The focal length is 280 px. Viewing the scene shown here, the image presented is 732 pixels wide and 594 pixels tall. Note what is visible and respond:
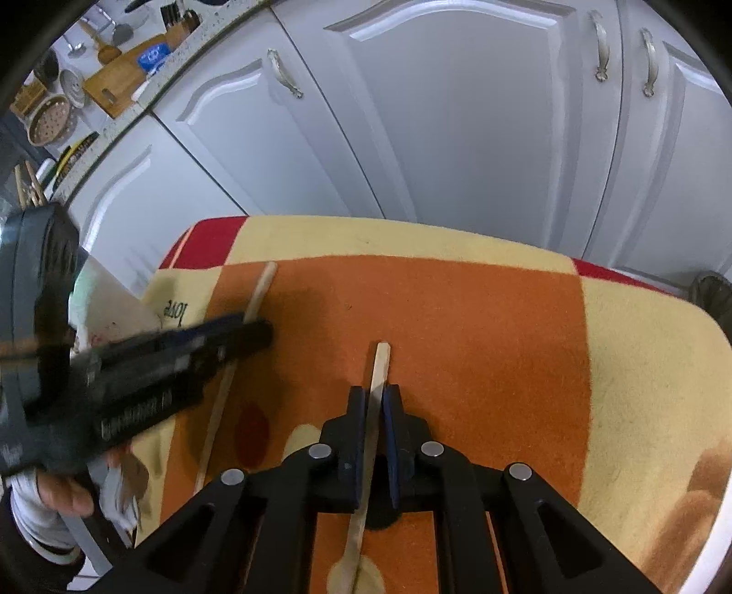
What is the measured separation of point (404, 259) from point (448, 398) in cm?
8.0

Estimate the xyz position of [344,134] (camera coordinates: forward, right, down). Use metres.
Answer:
(0.415, -0.042, -0.336)

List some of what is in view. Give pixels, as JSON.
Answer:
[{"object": "cloth", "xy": [641, 342]}]

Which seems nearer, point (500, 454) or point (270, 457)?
point (500, 454)

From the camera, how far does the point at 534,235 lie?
1.547ft

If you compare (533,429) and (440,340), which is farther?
(440,340)

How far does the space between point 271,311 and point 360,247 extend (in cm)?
7.1

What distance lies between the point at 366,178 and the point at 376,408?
1.666 ft

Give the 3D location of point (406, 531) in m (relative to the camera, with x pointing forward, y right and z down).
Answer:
(0.097, 0.016, 0.089)

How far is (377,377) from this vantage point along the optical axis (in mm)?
130

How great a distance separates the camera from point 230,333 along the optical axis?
0.457 feet

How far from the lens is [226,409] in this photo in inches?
6.22

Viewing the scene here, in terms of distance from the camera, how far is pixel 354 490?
2.62 inches

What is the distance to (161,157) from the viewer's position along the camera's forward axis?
0.466 m

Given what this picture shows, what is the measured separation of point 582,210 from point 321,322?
0.486 m

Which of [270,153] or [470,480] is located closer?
[470,480]

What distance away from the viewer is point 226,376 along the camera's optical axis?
0.551 feet

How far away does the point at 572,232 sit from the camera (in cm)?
41.2
